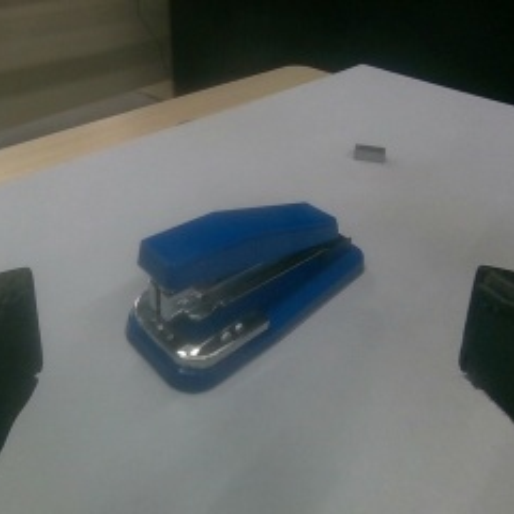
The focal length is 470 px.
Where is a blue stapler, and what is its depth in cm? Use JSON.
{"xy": [247, 266], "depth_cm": 20.7}
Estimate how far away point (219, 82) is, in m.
1.273
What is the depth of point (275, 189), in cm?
33.4
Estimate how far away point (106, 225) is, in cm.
29.9
